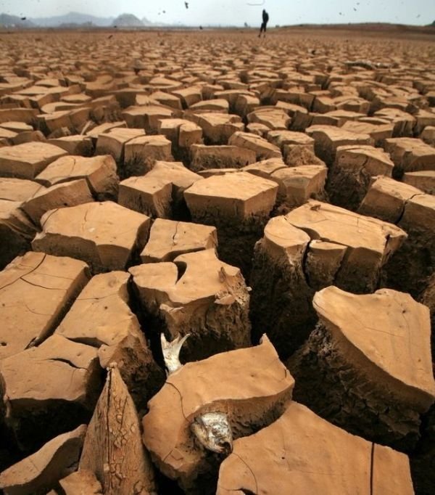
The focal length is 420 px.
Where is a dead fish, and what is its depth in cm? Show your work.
Pixel: (206, 422)
Opposite edges: (162, 333), (225, 453)
Size in the image = √((225 - 162)² + (453 - 333)²) = 136 px
True size ≈ 23.0 cm
Depth = focal length × true size / size in the image = 420 × 23.0 / 136 = 71.0 cm
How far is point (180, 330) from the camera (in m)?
0.92
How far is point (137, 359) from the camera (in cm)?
86.2
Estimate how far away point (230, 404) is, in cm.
72.9
